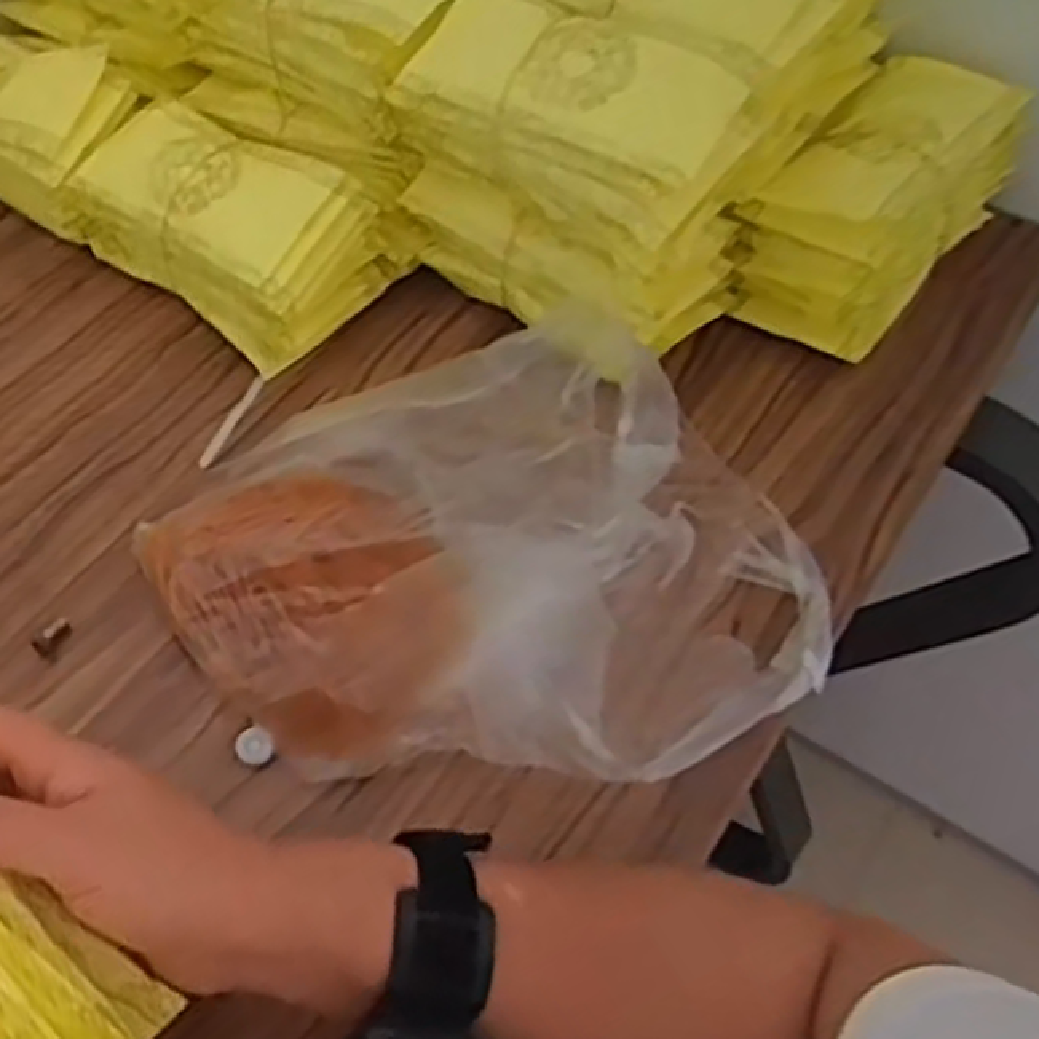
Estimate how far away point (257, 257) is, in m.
0.652
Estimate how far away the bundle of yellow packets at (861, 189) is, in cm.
65.7
